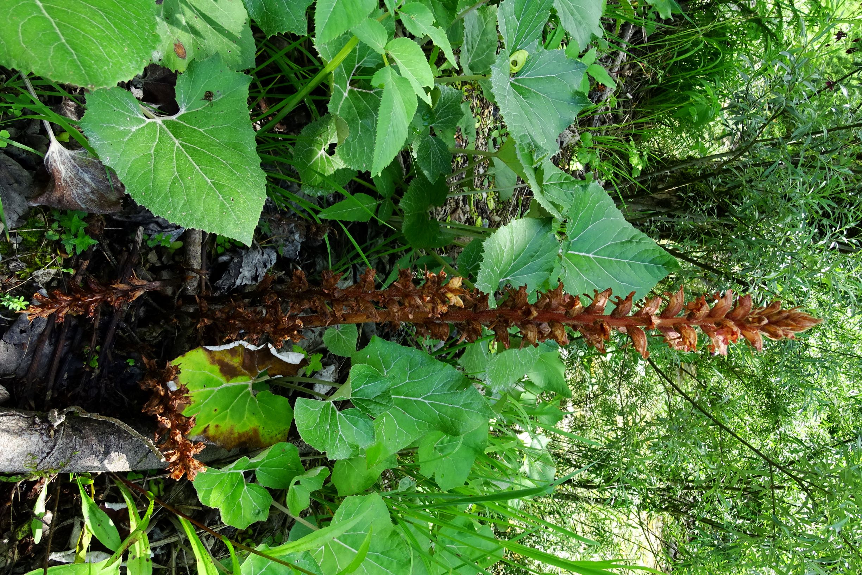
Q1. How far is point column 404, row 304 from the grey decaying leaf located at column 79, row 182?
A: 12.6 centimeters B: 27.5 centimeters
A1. B

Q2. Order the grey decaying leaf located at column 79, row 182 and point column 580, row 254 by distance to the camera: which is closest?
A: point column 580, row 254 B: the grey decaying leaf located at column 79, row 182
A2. B

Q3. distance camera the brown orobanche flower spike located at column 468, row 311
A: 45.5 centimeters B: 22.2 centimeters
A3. A

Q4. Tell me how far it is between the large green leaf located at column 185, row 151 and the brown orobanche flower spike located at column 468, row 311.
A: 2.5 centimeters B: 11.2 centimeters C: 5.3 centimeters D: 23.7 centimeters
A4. D

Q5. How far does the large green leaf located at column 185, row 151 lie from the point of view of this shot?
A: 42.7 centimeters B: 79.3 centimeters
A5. A

